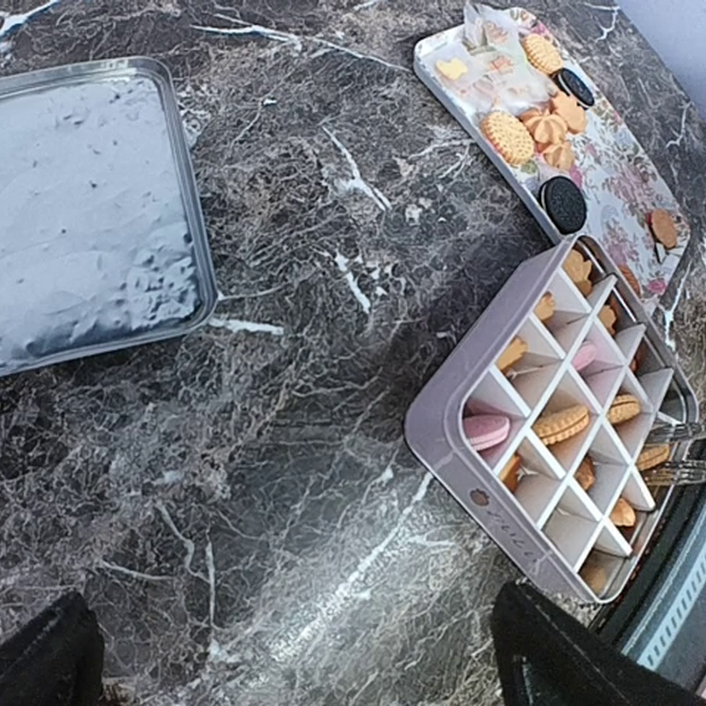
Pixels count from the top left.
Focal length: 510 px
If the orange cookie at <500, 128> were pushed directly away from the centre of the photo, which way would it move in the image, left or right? right
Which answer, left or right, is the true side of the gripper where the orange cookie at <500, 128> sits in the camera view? right
